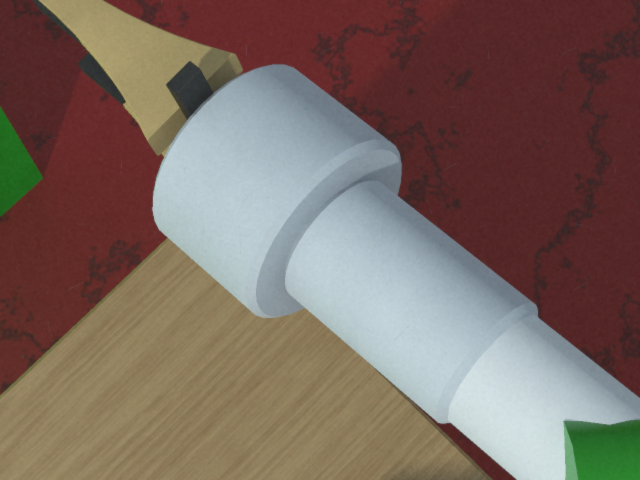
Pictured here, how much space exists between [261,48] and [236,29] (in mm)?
36

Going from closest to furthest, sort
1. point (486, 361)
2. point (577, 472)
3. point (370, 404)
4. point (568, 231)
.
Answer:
point (577, 472), point (486, 361), point (370, 404), point (568, 231)

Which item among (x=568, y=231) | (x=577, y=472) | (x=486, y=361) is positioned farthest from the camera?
(x=568, y=231)

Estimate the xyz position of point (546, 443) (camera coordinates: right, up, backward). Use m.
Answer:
(0.069, -0.062, -0.426)

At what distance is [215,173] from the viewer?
0.467 metres

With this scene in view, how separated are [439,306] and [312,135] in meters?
0.073

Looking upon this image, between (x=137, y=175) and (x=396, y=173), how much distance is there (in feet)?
3.332

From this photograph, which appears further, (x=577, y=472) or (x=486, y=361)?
(x=486, y=361)

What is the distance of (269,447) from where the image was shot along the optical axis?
0.678 m

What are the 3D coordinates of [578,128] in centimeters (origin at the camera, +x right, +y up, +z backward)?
(28.0, 12.1, -151.0)

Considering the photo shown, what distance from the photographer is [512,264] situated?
4.826 ft

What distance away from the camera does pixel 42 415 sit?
2.231 feet

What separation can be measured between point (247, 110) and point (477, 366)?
0.117 m

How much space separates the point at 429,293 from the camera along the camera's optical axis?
1.465 feet

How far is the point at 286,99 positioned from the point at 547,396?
135 mm

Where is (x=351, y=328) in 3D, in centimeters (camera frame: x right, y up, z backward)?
(1.0, -2.9, -46.1)

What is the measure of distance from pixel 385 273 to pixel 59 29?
3.757 ft

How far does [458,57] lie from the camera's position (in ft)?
5.014

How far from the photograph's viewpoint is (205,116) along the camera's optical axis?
47.3 centimetres

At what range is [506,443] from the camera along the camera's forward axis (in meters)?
0.435

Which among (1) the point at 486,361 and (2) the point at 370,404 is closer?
(1) the point at 486,361

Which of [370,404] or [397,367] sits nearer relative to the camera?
[397,367]

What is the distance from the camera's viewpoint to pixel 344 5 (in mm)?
1541
